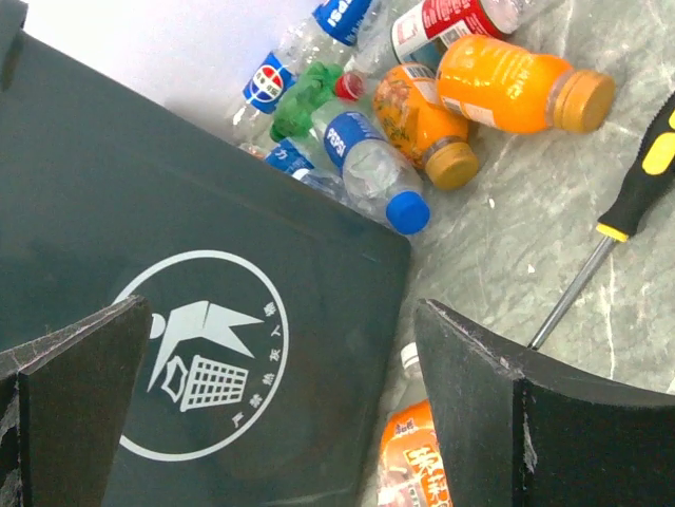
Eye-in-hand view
Q: Which lies at a smaller distance from the gripper's fingertips, the bottle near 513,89 or the bin near 94,205?
A) the bottle
B) the bin
A: B
Q: For a robot that picked up the white circle logo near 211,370, which way would it carry it to reach the bottle, left or right in the frame?
A) right
B) left
A: A
Q: Which vertical direction in the image is the bottle from the white circle logo? Pick up or down.
A) up
B) down
A: A
